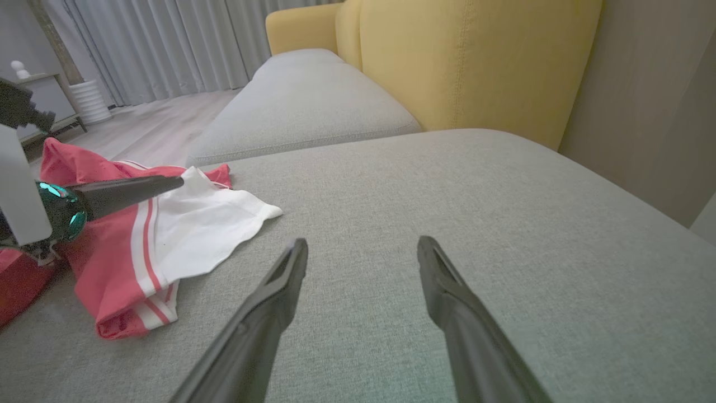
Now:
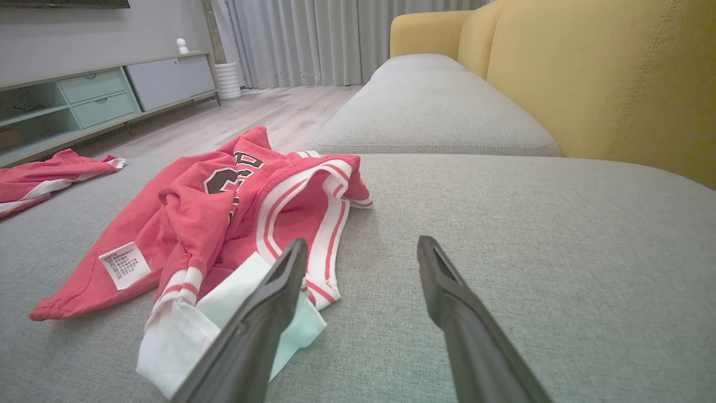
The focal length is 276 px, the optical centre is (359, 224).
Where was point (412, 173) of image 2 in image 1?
[274, 172]
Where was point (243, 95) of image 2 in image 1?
[114, 115]
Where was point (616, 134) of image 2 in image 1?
[455, 105]
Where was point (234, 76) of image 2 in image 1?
[97, 95]
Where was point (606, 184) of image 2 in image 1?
[437, 151]
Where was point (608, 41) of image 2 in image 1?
[434, 26]
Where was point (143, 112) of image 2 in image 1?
out of view
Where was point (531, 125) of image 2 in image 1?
[393, 108]
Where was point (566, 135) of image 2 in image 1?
[423, 112]
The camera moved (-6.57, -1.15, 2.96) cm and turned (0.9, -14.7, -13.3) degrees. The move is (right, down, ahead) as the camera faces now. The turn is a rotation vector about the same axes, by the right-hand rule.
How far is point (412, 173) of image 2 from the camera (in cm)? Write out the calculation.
Same point in image 1: (274, 172)
Lens distortion: small
With the camera's turn undone = (274, 172) rotated by (-0.9, 14.7, 13.3) degrees = (360, 169)
Parallax in x = 360 - 412 = -52 px
Pixels from centre = 360 - 359 = 1 px
Depth = (focal length * move right - pixels from centre * move ahead) / parallax = (276 * (-6.57) - 1 * 2.96) / (-52) = (-1813.32 - 2.96) / (-52) = -1816.28 / (-52) = 34.9 cm
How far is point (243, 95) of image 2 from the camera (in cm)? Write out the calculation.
Same point in image 1: (114, 115)
Lens distortion: too large to triangulate
Depth by eye ≈ 332.4 cm
